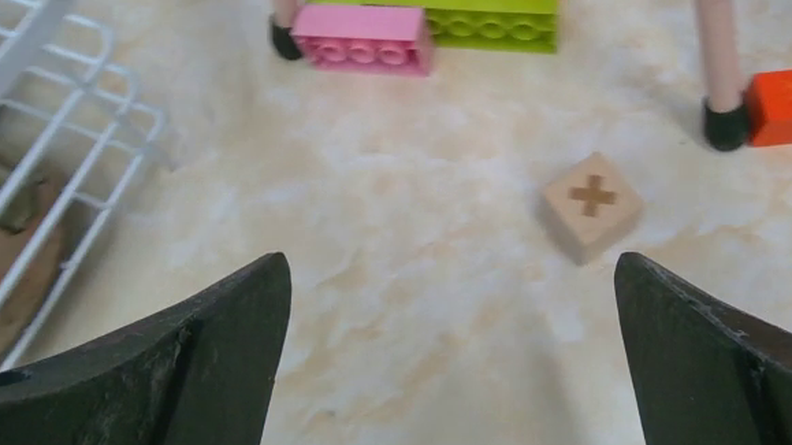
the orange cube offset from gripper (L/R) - Right by 0.14 m
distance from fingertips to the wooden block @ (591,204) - 0.10 m
